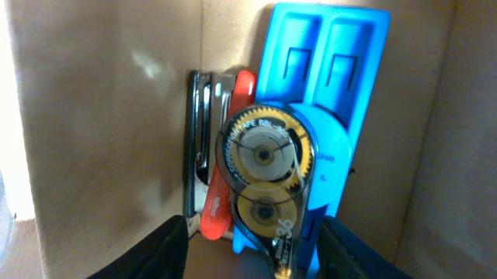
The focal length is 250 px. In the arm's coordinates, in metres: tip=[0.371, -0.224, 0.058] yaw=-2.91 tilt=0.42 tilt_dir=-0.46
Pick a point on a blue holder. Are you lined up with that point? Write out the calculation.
Blue holder: at (334, 46)
Going straight down, the gripper lands at: (264, 203)
Gap right in the image ≈ 0.025 m
Gap up in the image ≈ 0.071 m
Image right, in the arm's axes = (cos(yaw), sin(yaw)) = (cos(-2.91), sin(-2.91)) = (-0.973, -0.230)
Image up, in the arm's axes = (-sin(yaw), cos(yaw)) = (0.230, -0.973)
Move = gap right · image right + gap up · image up = 0.025 · (-0.973, -0.230) + 0.071 · (0.230, -0.973) = (-0.008, -0.075) m
Goal = tip + move = (0.371, -0.224) + (-0.008, -0.075) = (0.363, -0.299) m
Distance to move = √((-0.008)² + (-0.075)²) = 0.075 m
Lined up (within 0.02 m)? 0.075 ≥ 0.02, so no
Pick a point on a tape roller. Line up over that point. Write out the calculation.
Tape roller: at (268, 178)
Going straight down, the gripper lands at: (264, 203)
Gap right in the image ≈ 0.001 m
Gap up in the image ≈ 0.012 m
Image right, in the arm's axes = (cos(yaw), sin(yaw)) = (cos(-2.91), sin(-2.91)) = (-0.973, -0.230)
Image up, in the arm's axes = (-sin(yaw), cos(yaw)) = (0.230, -0.973)
Move = gap right · image right + gap up · image up = 0.001 · (-0.973, -0.230) + 0.012 · (0.230, -0.973) = (0.002, -0.012) m
Goal = tip + move = (0.371, -0.224) + (0.002, -0.012) = (0.373, -0.236) m
Distance to move = √(0.002² + (-0.012)²) = 0.012 m
Lined up already (within 0.02 m)? 0.012 < 0.02, so yes
